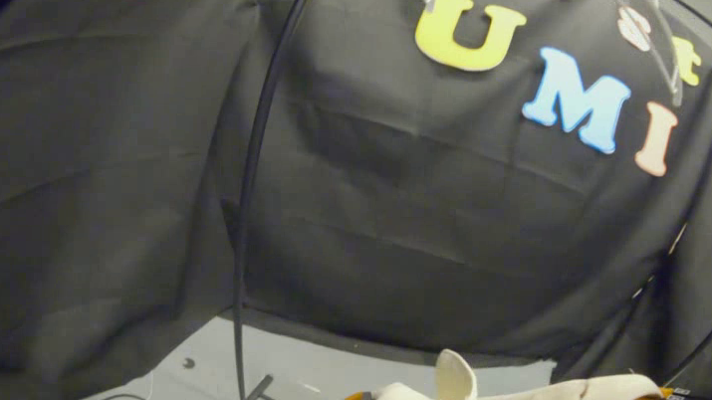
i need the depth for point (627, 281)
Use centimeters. roughly 90.0 centimeters
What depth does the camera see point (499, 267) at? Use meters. roughly 0.995 meters
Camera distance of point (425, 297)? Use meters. roughly 1.086 meters
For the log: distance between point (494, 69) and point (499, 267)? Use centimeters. roughly 73.9 centimeters
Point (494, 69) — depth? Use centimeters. roughly 80.8 centimeters
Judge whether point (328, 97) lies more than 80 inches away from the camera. no
